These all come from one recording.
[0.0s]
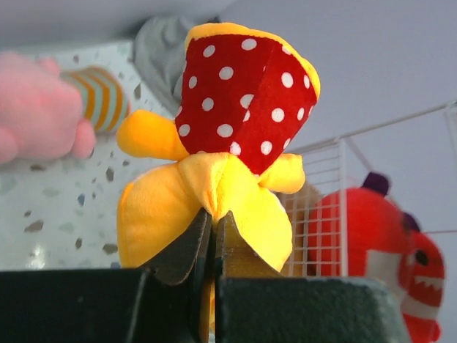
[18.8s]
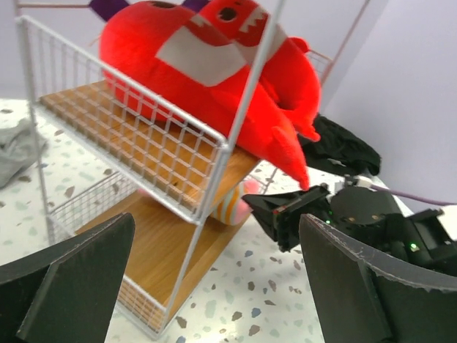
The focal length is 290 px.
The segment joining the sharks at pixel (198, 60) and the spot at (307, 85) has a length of 17.6 cm.
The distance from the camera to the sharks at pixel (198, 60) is 22.7 cm.
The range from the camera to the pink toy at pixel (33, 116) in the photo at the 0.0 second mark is 29.1 cm.
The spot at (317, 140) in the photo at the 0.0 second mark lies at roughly 75.6 cm from the camera.
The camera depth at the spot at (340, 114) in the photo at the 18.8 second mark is 105.3 cm.
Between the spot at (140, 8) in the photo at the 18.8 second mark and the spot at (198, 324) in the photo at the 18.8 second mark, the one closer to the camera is the spot at (140, 8) in the photo at the 18.8 second mark.
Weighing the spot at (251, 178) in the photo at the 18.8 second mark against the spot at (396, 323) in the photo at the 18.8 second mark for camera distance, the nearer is the spot at (396, 323) in the photo at the 18.8 second mark.
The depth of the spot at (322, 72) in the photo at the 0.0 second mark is 67.4 cm.
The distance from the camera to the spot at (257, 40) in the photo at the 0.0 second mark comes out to 15.6 cm.
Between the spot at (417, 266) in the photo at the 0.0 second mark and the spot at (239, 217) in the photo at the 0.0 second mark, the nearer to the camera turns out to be the spot at (239, 217) in the photo at the 0.0 second mark.
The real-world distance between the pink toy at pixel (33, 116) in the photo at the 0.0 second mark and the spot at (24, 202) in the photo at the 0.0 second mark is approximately 11.5 cm.
